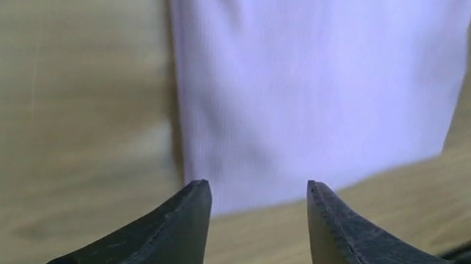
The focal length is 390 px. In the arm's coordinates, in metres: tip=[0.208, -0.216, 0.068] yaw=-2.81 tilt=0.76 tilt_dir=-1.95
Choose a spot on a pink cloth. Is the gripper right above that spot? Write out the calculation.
Pink cloth: pixel (322, 13)
Going straight down, the gripper lands at: (208, 151)
Offset right in the image ≈ 0.064 m
Offset up in the image ≈ 0.063 m
Image right, in the arm's axes = (cos(yaw), sin(yaw)) = (cos(-2.81), sin(-2.81)) = (-0.946, -0.326)
Image up, in the arm's axes = (-sin(yaw), cos(yaw)) = (0.326, -0.946)
Move = offset right × image right + offset up × image up = 0.064 × (-0.946, -0.326) + 0.063 × (0.326, -0.946) = (-0.040, -0.080) m
Goal = tip + move = (0.208, -0.216) + (-0.040, -0.080) = (0.168, -0.296) m
Length of the move = √((-0.040)² + (-0.080)²) = 0.089 m
Lined up (within 0.02 m)? 0.089 ≥ 0.02, so no
